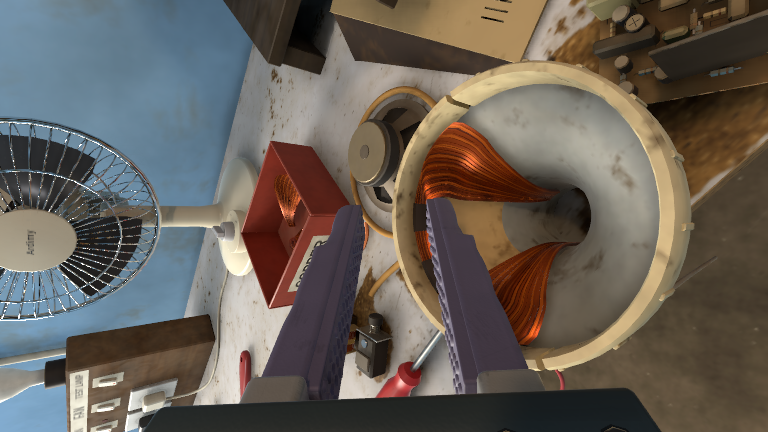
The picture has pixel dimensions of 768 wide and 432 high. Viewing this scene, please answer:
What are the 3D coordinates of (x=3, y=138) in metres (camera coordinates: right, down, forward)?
(-0.431, -0.088, 0.401)

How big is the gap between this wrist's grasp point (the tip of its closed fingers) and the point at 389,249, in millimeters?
170

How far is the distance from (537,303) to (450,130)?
8.8 centimetres

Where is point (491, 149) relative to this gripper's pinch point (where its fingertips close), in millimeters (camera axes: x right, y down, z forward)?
(46, -33, 2)

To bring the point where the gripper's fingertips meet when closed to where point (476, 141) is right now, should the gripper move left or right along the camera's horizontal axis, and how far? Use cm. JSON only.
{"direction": "right", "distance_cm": 3.9}

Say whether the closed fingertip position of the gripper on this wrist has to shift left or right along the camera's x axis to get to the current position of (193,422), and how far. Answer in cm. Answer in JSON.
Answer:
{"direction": "left", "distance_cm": 3.7}

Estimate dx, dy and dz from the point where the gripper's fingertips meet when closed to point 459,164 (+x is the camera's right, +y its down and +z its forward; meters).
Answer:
(0.033, -0.027, 0.011)

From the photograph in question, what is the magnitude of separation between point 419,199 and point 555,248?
0.07m

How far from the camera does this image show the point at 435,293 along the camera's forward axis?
17.9cm

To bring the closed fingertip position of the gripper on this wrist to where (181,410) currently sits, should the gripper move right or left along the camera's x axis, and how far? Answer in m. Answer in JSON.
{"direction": "left", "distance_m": 0.040}

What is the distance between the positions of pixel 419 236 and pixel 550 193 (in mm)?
77

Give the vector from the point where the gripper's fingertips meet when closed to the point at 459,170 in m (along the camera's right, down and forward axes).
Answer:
(0.033, -0.024, 0.012)

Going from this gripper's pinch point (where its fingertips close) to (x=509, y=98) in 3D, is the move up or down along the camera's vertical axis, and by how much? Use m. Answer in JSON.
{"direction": "up", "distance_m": 0.052}

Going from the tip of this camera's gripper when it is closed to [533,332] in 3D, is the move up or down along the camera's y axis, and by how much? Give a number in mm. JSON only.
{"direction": "down", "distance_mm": 46}

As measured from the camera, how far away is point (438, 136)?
179 millimetres

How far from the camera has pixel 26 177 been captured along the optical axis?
0.42 meters

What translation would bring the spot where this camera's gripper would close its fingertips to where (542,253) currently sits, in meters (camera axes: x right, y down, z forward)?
(0.072, 0.018, 0.004)

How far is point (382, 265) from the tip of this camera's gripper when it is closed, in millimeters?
181

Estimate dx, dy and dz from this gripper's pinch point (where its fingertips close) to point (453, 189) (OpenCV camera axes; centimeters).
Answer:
(3.1, -1.5, 1.6)

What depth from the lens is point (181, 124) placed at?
65.6 cm
